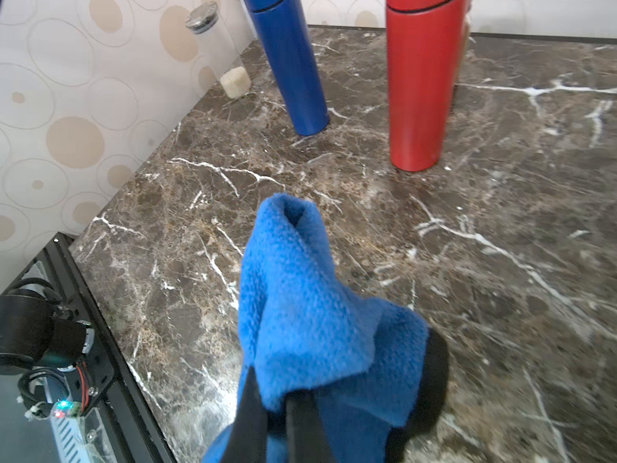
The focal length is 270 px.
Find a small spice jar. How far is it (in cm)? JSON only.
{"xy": [205, 23], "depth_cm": 48.1}
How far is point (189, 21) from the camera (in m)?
0.492
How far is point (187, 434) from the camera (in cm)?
31.7
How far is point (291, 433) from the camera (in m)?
0.063
